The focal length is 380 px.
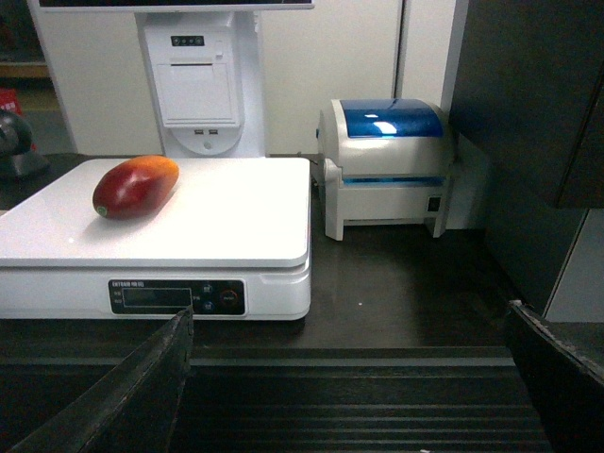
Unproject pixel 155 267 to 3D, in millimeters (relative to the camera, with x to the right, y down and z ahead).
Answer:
(-145, 30, 359)

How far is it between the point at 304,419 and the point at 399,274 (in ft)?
0.669

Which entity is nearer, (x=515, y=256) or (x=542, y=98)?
(x=542, y=98)

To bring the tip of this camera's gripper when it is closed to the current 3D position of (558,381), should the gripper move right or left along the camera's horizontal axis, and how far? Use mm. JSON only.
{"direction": "right", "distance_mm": 43}

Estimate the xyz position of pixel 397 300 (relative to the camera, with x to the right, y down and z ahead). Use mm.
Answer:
(99, 73, 428)

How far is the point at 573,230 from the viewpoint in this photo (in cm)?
33.1

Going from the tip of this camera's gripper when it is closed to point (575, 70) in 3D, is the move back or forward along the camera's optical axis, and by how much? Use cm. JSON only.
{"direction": "forward", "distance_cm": 14.9}

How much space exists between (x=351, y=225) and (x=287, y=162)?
137mm

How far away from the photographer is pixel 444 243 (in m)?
0.529

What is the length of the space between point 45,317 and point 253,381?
0.219 meters

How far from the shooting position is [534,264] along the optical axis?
0.402m

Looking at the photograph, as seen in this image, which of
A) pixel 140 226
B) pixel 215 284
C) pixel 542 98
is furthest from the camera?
pixel 140 226

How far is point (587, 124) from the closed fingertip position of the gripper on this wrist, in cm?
23.8

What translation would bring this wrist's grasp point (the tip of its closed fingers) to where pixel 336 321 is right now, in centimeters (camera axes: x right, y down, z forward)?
(1.9, 6.7, 29.9)

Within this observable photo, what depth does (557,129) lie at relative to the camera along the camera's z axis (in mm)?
268

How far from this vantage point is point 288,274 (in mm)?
368

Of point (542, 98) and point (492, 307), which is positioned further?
point (492, 307)

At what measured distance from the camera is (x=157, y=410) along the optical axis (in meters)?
0.081

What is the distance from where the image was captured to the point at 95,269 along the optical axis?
361 millimetres

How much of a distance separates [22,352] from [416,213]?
481 mm

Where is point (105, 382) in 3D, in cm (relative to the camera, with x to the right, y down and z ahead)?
(-4.0, 2.9, 7.5)

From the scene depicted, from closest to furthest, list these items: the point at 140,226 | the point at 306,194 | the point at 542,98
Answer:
the point at 542,98 → the point at 140,226 → the point at 306,194

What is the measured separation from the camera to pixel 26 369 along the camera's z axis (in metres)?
0.380

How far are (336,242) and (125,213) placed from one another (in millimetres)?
273

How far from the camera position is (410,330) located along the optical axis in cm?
38.6

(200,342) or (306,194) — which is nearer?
(200,342)

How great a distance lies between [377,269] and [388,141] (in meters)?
0.164
